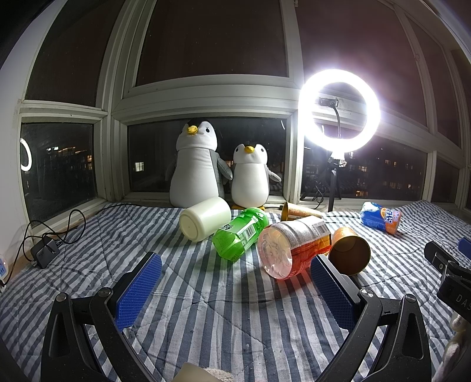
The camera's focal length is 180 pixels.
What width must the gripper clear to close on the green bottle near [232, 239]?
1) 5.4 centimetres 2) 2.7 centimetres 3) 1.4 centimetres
1
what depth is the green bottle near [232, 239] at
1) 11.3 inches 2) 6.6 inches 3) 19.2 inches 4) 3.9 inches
1
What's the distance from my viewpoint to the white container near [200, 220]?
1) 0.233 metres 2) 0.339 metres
2
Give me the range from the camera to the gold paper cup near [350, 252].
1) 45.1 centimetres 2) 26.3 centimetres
2
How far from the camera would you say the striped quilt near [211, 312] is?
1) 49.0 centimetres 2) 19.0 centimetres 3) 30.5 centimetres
2
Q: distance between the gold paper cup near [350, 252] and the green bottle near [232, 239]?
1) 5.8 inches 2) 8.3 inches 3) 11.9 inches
2
